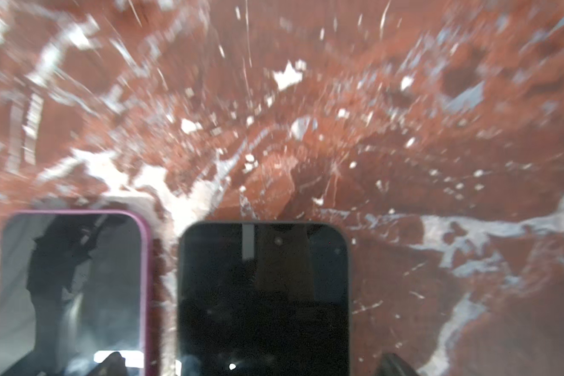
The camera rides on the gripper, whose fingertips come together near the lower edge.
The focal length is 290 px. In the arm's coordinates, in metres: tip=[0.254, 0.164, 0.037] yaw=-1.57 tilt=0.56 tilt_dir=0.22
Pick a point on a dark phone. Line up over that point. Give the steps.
Dark phone: at (265, 320)
Spot straight below the gripper: (253, 338)
Error right in the picture: about 0.005 m
Error up in the picture: about 0.006 m
Picture right, in the arm's axes = (cos(yaw), sin(yaw)) = (cos(-1.57), sin(-1.57)) = (0.001, -1.000)
Picture up, in the arm's axes = (-sin(yaw), cos(yaw)) = (1.000, 0.001)
Move = error right * picture right + error up * picture up = 0.005 * (0.001, -1.000) + 0.006 * (1.000, 0.001) = (0.006, -0.005) m
New position = tip + move = (0.254, 0.164) + (0.006, -0.005) = (0.260, 0.159) m
Length of the move = sqrt(0.006^2 + (-0.005)^2) = 0.008 m
Lined up before moving (within 0.02 m)? 0.008 < 0.02, so yes
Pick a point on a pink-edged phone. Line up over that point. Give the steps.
Pink-edged phone: at (71, 298)
Spot straight below the gripper: (253, 338)
Error right in the picture: about -0.081 m
Error up in the picture: about 0.013 m
Picture right, in the arm's axes = (cos(yaw), sin(yaw)) = (cos(-1.57), sin(-1.57)) = (0.001, -1.000)
Picture up, in the arm's axes = (-sin(yaw), cos(yaw)) = (1.000, 0.001)
Move = error right * picture right + error up * picture up = -0.081 * (0.001, -1.000) + 0.013 * (1.000, 0.001) = (0.013, 0.081) m
New position = tip + move = (0.254, 0.164) + (0.013, 0.081) = (0.267, 0.245) m
Length of the move = sqrt(0.013^2 + 0.081^2) = 0.082 m
Lined up before moving (within 0.02 m)? 0.082 >= 0.02, so no
